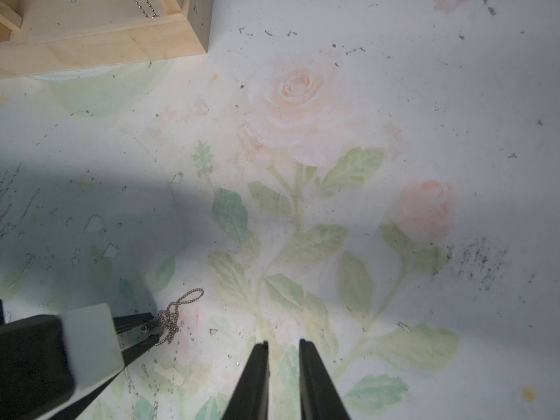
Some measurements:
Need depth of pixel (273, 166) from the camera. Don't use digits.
Two hundred twenty millimetres.
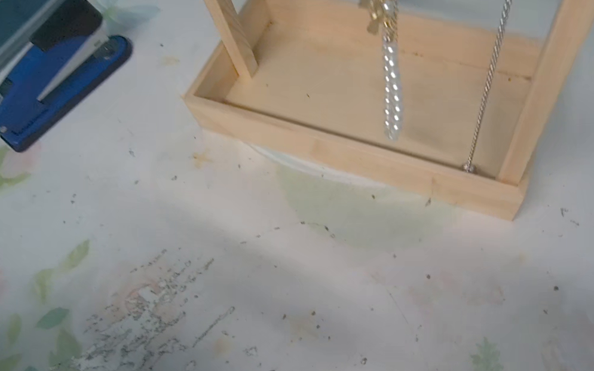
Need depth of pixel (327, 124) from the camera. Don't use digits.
Three hundred ninety-five millimetres.
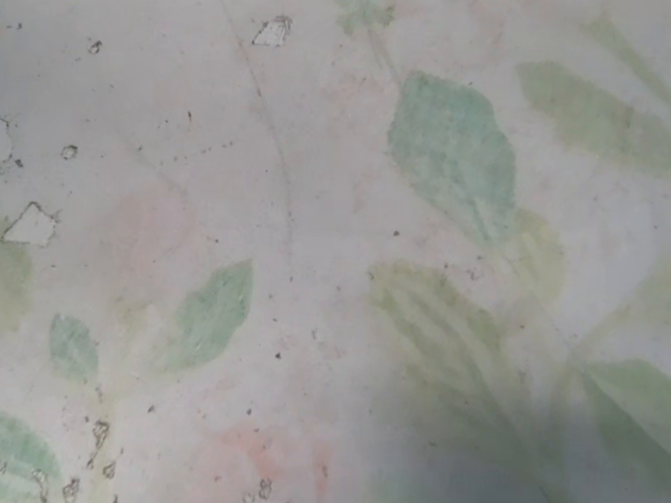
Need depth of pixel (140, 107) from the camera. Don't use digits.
One hundred ninety-four millimetres.
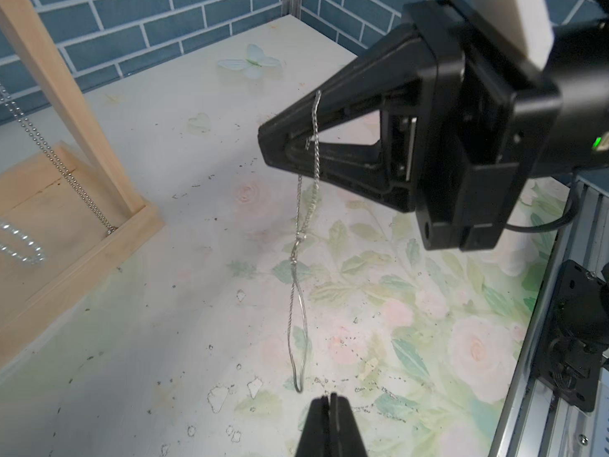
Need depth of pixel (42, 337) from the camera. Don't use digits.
Two hundred eighty-six millimetres.
